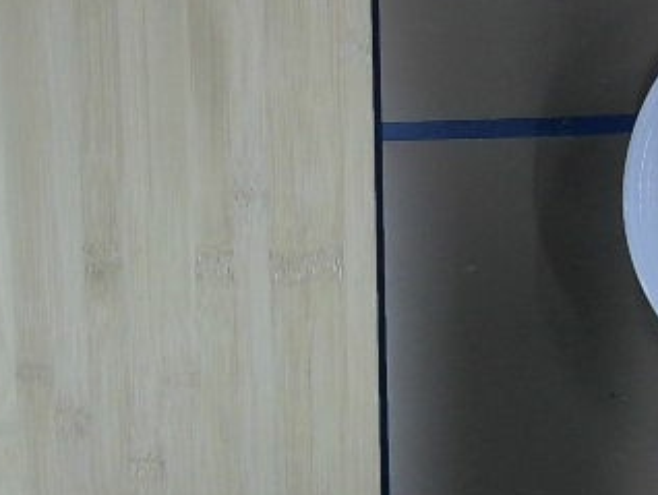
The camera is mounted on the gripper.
What is the depth value of the spot at (499, 131)?
A) 48.2 cm
B) 22.6 cm
A) 48.2 cm

Along the viewing direction, how far away is the spot at (625, 166)?
A) 10.6 cm
B) 28.2 cm
C) 17.3 cm
D) 46.0 cm
D) 46.0 cm

How far into the scene is the spot at (143, 415), counting from the camera?
A) 50.9 cm
B) 80.3 cm
A) 50.9 cm

How far from the camera would you say the spot at (383, 454) is?
A) 335.9 cm
B) 179.6 cm
C) 96.1 cm
D) 51.4 cm
D) 51.4 cm

what depth is the spot at (350, 44) at
A) 23.4 cm
B) 47.2 cm
C) 11.6 cm
D) 5.8 cm
B) 47.2 cm

What's the as-the-crow-flies distance from the spot at (625, 166) to the spot at (350, 44)?
A) 4.5 cm
B) 8.2 cm
C) 2.5 cm
D) 14.7 cm
D) 14.7 cm

